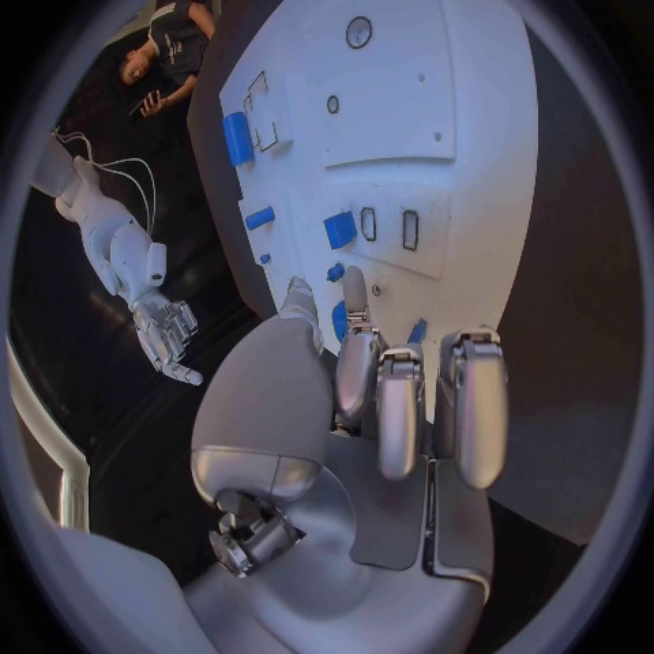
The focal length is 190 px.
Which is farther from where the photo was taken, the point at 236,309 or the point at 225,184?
the point at 236,309

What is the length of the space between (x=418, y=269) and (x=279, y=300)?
0.30 meters

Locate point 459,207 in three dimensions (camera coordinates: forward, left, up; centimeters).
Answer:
(9.3, -8.4, 6.3)

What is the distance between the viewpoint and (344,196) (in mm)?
145

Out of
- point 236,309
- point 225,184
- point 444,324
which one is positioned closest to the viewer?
point 444,324

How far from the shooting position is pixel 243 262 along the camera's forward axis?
1.454 ft

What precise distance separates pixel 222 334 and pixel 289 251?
1.00 m

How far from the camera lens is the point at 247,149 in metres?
0.19

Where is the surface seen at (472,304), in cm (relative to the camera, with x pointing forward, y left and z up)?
(11.6, -10.7, 1.5)

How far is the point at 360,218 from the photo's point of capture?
0.14 meters

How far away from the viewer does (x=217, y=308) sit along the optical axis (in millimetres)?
1046

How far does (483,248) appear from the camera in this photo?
0.09 metres

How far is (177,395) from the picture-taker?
2.438 ft

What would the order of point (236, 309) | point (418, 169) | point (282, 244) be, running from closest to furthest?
point (418, 169), point (282, 244), point (236, 309)

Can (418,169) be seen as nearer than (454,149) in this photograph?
No

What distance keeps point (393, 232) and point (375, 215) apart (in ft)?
0.06

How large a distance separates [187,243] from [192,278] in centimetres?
16.9

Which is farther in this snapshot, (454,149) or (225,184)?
(225,184)

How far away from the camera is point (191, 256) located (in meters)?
0.84

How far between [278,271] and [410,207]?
22.4 cm

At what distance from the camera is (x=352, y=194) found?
13.9 cm

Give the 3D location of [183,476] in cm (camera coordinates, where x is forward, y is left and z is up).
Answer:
(47.4, 55.6, -44.6)

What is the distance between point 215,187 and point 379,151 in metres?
0.45
